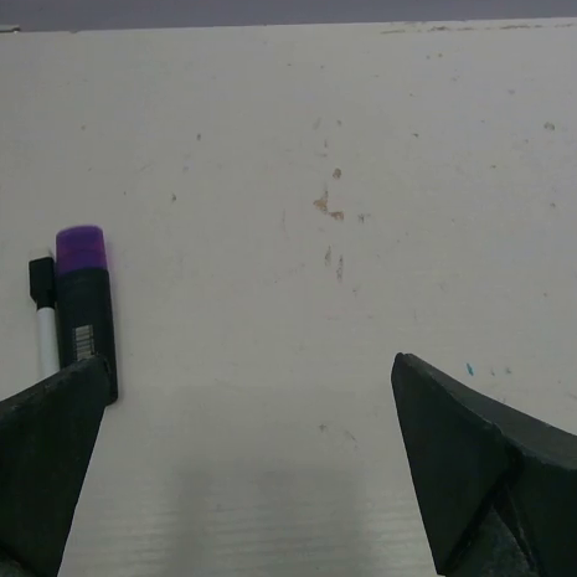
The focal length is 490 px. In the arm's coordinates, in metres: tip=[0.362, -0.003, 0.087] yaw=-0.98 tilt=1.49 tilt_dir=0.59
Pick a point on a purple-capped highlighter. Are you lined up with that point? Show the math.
Purple-capped highlighter: at (81, 261)
Spot straight below the gripper: (269, 449)
Offset right in the picture ≈ -0.099 m
Offset up in the picture ≈ 0.094 m
Picture right, in the arm's axes = (cos(yaw), sin(yaw)) = (cos(-0.98), sin(-0.98)) = (0.557, -0.830)
Picture up, in the arm's axes = (-sin(yaw), cos(yaw)) = (0.830, 0.557)
Move = offset right × picture right + offset up × picture up = -0.099 × (0.557, -0.830) + 0.094 × (0.830, 0.557) = (0.023, 0.135) m
Goal = tip + move = (0.362, -0.003) + (0.023, 0.135) = (0.385, 0.132) m
Length of the move = √(0.023² + 0.135²) = 0.137 m
Lined up (within 0.02 m)? 0.137 ≥ 0.02, so no
